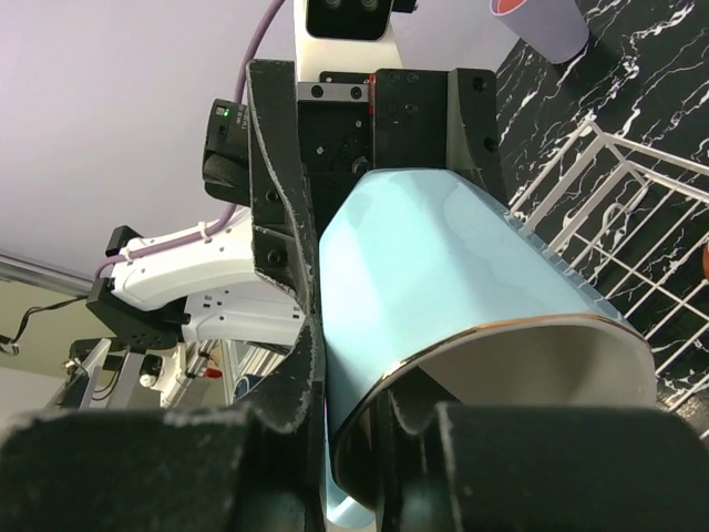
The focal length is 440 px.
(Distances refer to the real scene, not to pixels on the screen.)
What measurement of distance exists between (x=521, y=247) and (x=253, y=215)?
0.138m

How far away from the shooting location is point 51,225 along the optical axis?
67.0 cm

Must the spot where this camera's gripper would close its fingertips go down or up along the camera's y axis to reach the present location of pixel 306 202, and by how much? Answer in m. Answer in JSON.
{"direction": "up", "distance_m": 0.047}

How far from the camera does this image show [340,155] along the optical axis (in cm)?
21.8

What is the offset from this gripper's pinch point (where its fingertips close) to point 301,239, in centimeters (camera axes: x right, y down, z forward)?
(-2.0, -3.1, 1.4)

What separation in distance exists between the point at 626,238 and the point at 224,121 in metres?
0.418

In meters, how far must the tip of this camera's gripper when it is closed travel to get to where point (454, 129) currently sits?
0.122

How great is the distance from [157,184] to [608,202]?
0.639m

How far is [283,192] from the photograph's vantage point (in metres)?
0.176

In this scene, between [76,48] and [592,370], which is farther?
[76,48]

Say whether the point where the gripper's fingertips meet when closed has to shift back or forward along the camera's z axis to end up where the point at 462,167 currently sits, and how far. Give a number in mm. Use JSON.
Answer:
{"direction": "forward", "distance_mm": 60}

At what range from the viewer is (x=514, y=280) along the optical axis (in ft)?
0.321

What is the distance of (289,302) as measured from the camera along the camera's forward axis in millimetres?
524

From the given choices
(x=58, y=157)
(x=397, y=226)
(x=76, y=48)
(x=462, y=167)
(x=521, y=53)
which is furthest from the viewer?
(x=521, y=53)

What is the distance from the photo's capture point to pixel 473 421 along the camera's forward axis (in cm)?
3.3

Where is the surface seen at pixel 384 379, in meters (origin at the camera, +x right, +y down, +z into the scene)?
(0.005, 0.023, 0.090)

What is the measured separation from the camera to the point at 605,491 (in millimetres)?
30

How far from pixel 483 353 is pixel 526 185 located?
512 millimetres

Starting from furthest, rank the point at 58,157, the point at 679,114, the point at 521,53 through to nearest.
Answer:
the point at 521,53, the point at 58,157, the point at 679,114

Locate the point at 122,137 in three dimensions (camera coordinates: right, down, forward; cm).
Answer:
(-34.9, -19.6, 63.5)

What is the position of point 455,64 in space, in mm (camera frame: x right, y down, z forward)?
(165, -350, 733)

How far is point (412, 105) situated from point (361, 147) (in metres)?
0.033

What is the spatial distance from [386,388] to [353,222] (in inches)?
2.63

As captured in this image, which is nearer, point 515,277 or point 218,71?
point 515,277

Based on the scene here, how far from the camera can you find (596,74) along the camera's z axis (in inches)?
22.20

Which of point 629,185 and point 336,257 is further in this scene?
point 629,185

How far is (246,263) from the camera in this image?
384 mm
